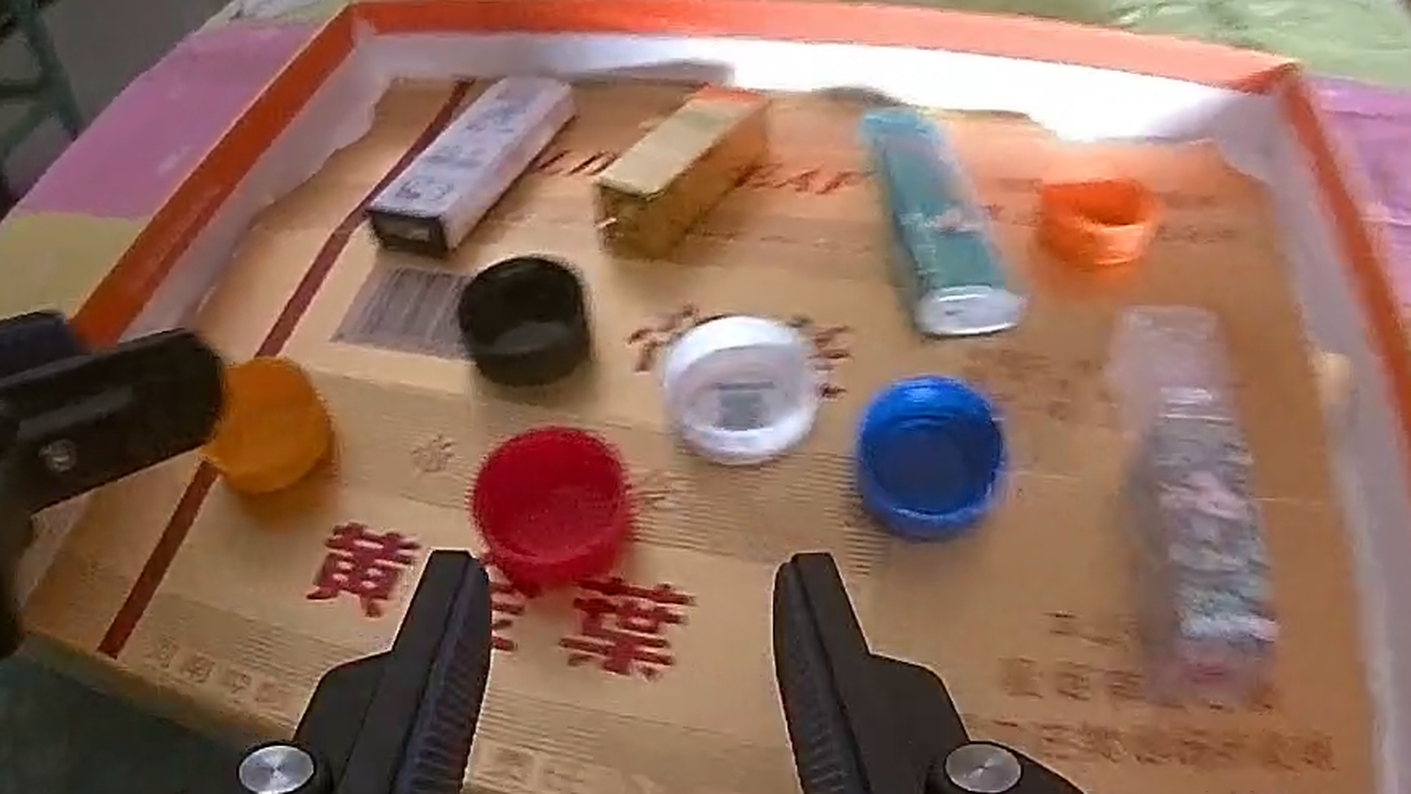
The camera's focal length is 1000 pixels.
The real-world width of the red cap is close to 3.2 cm.
